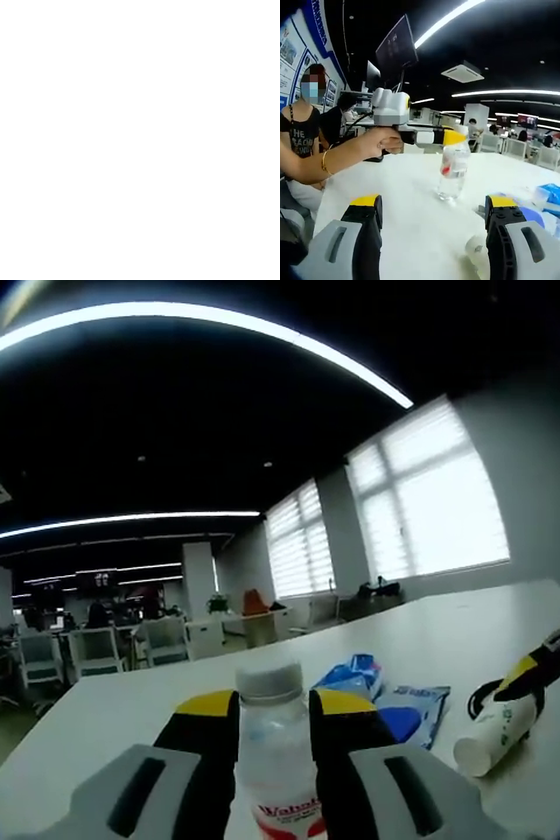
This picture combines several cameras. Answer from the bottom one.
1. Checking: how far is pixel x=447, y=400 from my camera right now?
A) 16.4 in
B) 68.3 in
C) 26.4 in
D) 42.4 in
B) 68.3 in
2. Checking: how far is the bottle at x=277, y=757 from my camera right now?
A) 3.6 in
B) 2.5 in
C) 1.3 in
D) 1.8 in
A) 3.6 in
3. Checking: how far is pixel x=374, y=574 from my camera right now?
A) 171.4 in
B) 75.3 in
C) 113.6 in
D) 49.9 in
C) 113.6 in
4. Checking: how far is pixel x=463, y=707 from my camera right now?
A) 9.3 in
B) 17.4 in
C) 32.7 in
A) 9.3 in
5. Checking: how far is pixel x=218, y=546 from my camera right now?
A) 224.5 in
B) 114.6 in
A) 224.5 in
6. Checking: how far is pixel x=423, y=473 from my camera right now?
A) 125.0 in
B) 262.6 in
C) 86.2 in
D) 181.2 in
C) 86.2 in
